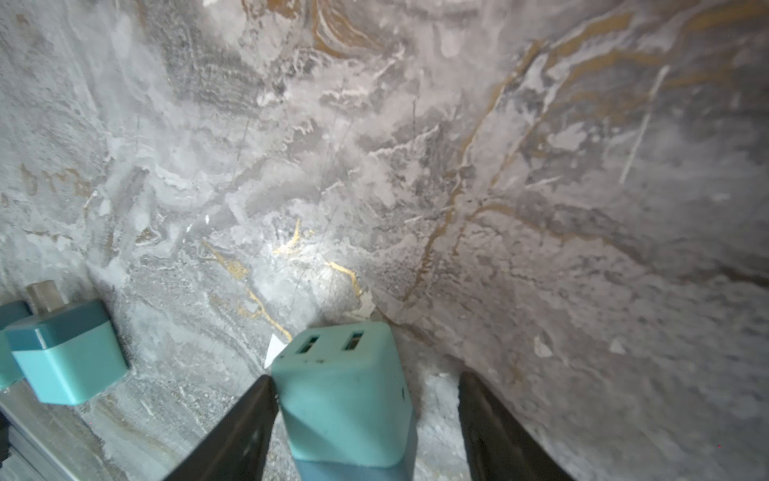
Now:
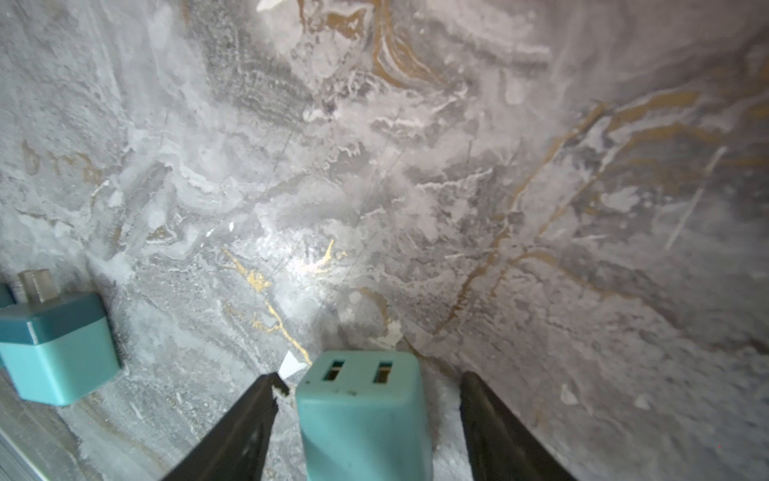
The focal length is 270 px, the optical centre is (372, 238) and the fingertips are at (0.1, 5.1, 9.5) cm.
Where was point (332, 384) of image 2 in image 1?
[304, 355]
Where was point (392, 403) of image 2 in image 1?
[359, 367]
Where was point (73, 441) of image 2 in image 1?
[97, 443]
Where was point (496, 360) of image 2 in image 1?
[467, 320]
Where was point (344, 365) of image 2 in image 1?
[319, 339]
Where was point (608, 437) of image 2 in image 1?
[588, 387]
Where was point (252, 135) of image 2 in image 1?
[214, 127]
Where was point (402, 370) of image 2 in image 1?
[371, 336]
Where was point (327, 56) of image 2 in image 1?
[271, 39]
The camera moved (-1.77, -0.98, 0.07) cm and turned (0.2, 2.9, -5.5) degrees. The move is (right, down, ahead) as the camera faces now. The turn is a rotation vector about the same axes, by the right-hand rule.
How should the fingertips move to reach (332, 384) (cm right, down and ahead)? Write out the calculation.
Same point in image 1: (304, 355)
Lens distortion: small
With the camera's turn undone = (304, 355) rotated by (-0.2, -2.9, 5.5) degrees = (278, 350)
Shift in x = 278 - 332 = -54 px
Pixels from centre = 278 - 372 = -94 px
Depth = (focal length * move right - pixels from centre * move ahead) / shift = (270 * (-1.77) - (-94) * 0.07) / (-54) = (-477.9 - (-6.58)) / (-54) = -471.32 / (-54) = 8.7 cm
Right of the camera ~ -1.3 cm
Down from the camera ~ 4.4 cm
From the fingertips = (right, down, depth) - fingertips = (-1.3, 4.4, 8.7) - (0.1, 5.1, 9.5) = (-1.4, -0.7, -0.8) cm
Between the fingers? yes
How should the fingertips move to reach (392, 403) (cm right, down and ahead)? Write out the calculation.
Same point in image 1: (359, 367)
Lens distortion: small
With the camera's turn undone = (359, 367) rotated by (-0.2, -2.9, 5.5) degrees = (333, 366)
Shift in x = 333 - 392 = -59 px
Pixels from centre = 333 - 372 = -39 px
Depth = (focal length * move right - pixels from centre * move ahead) / shift = (270 * (-1.77) - (-39) * 0.07) / (-59) = (-477.9 - (-2.73)) / (-59) = -475.17 / (-59) = 8.1 cm
Right of the camera ~ 0.6 cm
Down from the camera ~ 4.6 cm
From the fingertips = (right, down, depth) - fingertips = (0.6, 4.6, 8.1) - (0.1, 5.1, 9.5) = (0.5, -0.5, -1.4) cm
Between the fingers? maybe
